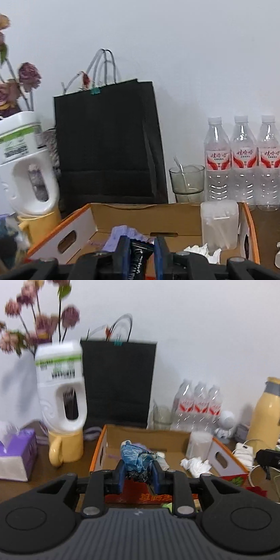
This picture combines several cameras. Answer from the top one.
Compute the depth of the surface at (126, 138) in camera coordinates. About 554 millimetres
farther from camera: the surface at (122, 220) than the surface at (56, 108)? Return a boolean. False
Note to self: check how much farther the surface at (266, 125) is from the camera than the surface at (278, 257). About 207 millimetres
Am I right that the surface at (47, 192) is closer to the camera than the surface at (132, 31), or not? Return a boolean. True
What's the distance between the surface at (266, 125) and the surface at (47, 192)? About 504 millimetres
